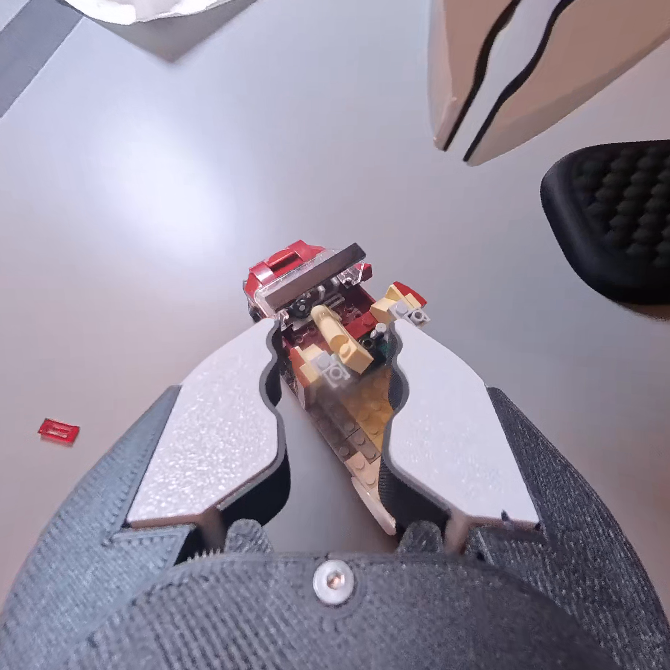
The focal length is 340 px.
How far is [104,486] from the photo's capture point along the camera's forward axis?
0.216ft

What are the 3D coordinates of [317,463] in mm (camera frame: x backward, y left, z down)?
(-176, 9, 67)

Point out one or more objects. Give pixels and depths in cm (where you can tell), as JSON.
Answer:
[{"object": "lego model", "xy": [328, 291], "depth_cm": 16.3}, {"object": "loose clear red tile", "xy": [59, 430]}, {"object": "tan bar", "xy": [339, 336], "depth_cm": 13.7}]

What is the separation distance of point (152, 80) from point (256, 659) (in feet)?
1.160

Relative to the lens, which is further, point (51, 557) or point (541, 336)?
point (541, 336)

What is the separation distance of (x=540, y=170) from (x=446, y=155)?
7.3 centimetres

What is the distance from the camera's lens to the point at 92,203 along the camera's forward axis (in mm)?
225

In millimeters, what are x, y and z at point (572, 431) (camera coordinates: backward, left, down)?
(-192, -134, 55)

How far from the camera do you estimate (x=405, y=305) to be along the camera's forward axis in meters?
0.148

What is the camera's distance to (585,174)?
24.3 centimetres

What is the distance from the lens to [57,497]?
16.1cm

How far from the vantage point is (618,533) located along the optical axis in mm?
59

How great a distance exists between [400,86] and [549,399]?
269 millimetres

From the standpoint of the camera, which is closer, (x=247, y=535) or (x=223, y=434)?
(x=247, y=535)

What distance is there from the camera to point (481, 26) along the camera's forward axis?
0.096 m

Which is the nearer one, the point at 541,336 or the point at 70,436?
the point at 70,436

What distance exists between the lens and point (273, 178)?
245mm

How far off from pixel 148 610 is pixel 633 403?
25.4 cm
